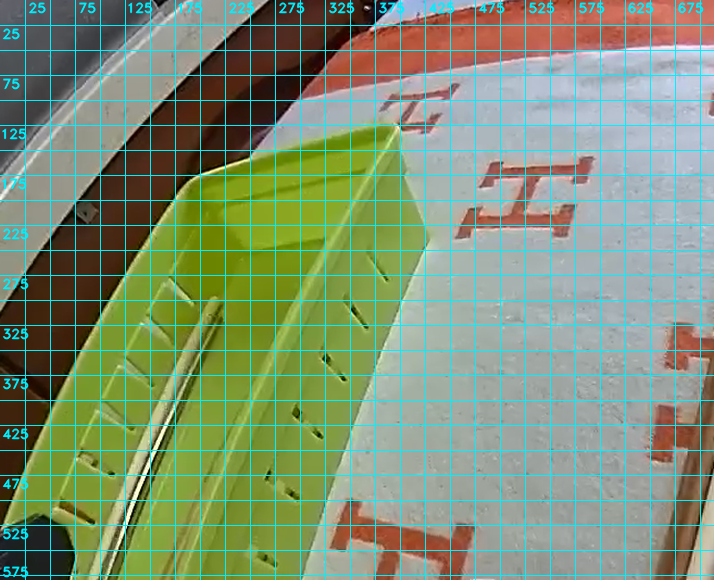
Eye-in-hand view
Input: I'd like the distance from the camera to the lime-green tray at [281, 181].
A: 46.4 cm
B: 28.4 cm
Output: B: 28.4 cm
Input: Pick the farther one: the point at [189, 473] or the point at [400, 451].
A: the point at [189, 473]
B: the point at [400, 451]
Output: A: the point at [189, 473]
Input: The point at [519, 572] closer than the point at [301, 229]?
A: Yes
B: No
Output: A: Yes
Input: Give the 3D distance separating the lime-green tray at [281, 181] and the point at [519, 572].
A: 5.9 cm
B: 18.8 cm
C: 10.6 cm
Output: B: 18.8 cm
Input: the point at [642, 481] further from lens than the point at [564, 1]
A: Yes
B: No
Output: B: No
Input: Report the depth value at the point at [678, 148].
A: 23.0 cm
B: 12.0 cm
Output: A: 23.0 cm
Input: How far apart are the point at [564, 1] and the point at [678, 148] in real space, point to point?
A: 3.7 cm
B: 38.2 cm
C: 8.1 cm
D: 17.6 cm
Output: D: 17.6 cm
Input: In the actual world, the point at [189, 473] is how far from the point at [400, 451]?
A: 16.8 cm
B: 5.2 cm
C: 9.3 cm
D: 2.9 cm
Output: C: 9.3 cm
